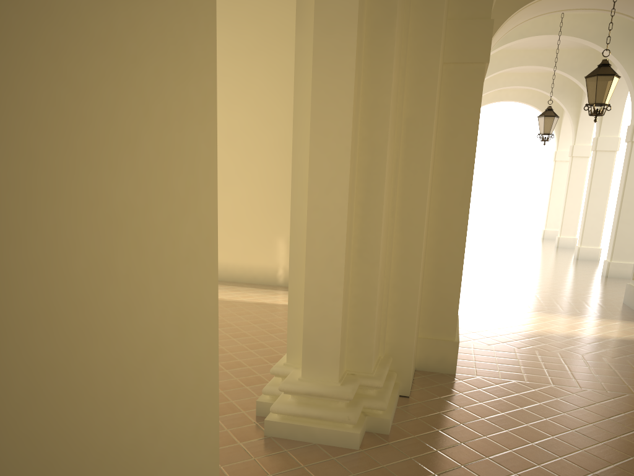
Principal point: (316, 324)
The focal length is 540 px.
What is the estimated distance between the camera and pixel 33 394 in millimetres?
358

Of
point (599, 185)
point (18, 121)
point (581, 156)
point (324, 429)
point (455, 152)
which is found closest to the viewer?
point (18, 121)

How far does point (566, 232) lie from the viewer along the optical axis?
22014 mm

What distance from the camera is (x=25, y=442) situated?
0.36m

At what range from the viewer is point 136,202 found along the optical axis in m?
0.45

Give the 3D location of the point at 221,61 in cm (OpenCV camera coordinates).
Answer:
(-194, -534, 1100)

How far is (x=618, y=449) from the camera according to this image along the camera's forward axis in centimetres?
497

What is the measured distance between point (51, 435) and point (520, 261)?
18567mm

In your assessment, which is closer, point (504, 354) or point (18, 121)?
point (18, 121)

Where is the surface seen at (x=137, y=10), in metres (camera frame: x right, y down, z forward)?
(-0.14, -0.25, 0.43)

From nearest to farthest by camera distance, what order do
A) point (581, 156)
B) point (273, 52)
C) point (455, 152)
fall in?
1. point (455, 152)
2. point (273, 52)
3. point (581, 156)

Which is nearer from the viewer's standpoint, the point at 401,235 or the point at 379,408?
the point at 379,408

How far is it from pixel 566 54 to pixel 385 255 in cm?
1608

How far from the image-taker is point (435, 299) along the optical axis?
6.64 metres

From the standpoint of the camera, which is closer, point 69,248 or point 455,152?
point 69,248

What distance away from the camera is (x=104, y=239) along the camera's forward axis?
0.42 metres

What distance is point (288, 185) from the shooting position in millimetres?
11289

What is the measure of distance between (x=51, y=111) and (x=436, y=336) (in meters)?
6.62

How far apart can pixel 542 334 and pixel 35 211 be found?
9.26 meters

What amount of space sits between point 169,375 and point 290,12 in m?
11.6

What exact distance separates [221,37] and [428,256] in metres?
7.35

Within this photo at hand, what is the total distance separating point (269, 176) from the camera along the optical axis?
1134 centimetres

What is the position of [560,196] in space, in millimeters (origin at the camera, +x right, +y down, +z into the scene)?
(11333, -5939, 25221)
